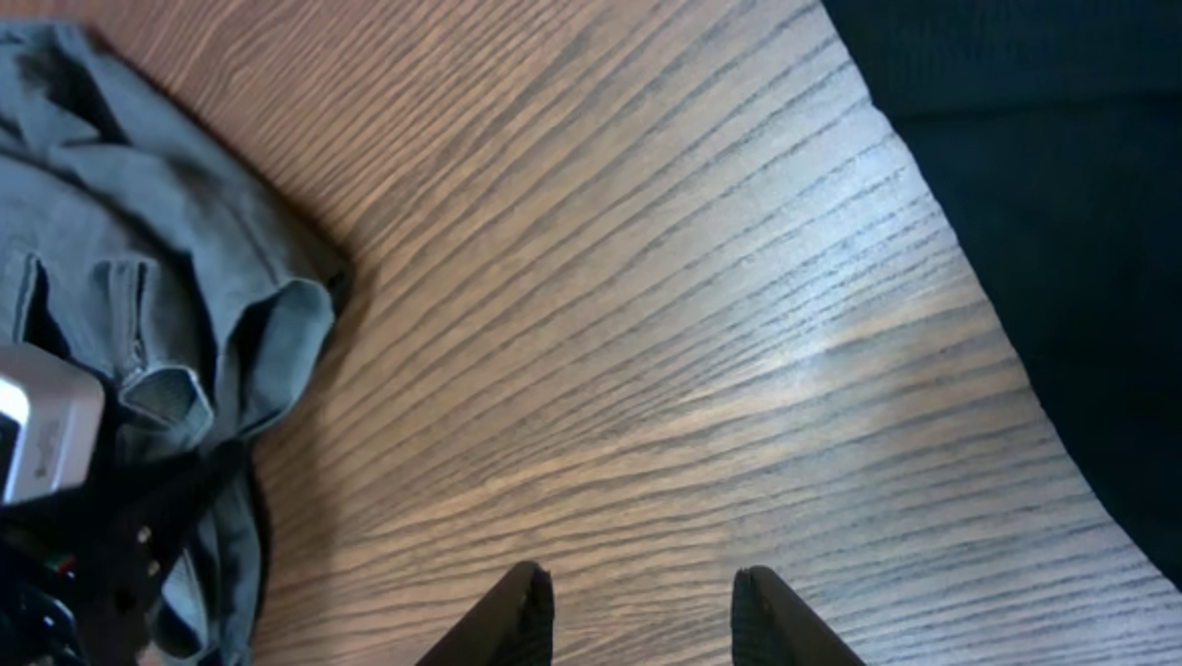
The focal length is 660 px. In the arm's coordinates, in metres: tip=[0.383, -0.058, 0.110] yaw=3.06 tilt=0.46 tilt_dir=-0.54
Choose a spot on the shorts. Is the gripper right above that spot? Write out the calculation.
Shorts: at (142, 303)
Going straight down, the gripper lands at: (797, 393)
Offset right in the image: about -0.231 m
Offset up in the image: about 0.020 m
Image right, in the arm's axes = (cos(yaw), sin(yaw)) = (cos(3.06), sin(3.06)) = (-0.997, 0.082)
Image up, in the arm's axes = (-sin(yaw), cos(yaw)) = (-0.082, -0.997)
Move = offset right * image right + offset up * image up = -0.231 * (-0.997, 0.082) + 0.020 * (-0.082, -0.997) = (0.229, -0.039) m
Target = tip + move = (0.383, -0.058) + (0.229, -0.039) = (0.612, -0.097) m
Distance to move = sqrt(0.229^2 + (-0.039)^2) = 0.232 m
Lined up (within 0.02 m)? 0.232 >= 0.02, so no
